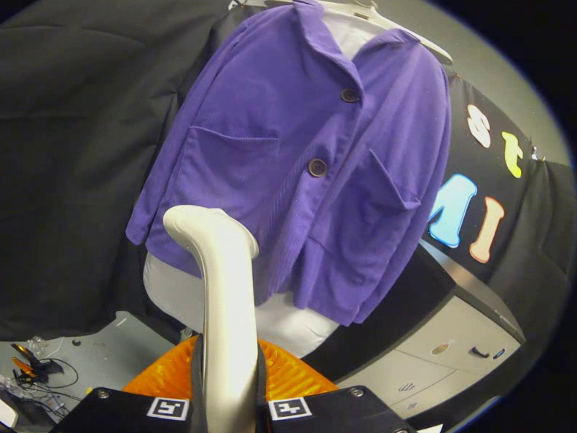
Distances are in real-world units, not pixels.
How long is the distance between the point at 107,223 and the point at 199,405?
0.872m

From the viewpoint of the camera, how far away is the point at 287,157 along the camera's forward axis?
26.9 cm

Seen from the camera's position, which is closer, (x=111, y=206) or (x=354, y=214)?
(x=354, y=214)

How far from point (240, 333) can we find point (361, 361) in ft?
1.232

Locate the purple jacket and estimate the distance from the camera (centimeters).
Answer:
(294, 170), 25.6 centimeters

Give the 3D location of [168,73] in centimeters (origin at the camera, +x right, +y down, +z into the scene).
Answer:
(-38.4, -62.2, 64.7)

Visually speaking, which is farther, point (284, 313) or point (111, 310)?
point (111, 310)

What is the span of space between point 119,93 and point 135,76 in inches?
3.76

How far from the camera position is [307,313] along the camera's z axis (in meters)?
0.276

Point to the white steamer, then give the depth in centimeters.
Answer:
(225, 316), 10.6 centimeters

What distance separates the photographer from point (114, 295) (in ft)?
2.577

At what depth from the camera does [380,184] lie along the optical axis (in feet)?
0.838

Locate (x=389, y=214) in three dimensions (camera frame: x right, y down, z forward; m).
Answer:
(0.121, -0.005, 0.268)

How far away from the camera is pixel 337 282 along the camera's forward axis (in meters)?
0.284

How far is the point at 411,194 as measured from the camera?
0.282 metres

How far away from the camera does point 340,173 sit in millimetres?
251

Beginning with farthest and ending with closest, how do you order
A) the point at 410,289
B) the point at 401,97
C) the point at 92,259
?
the point at 92,259 → the point at 410,289 → the point at 401,97

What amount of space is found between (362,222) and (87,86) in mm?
836

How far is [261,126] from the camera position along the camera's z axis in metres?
0.273
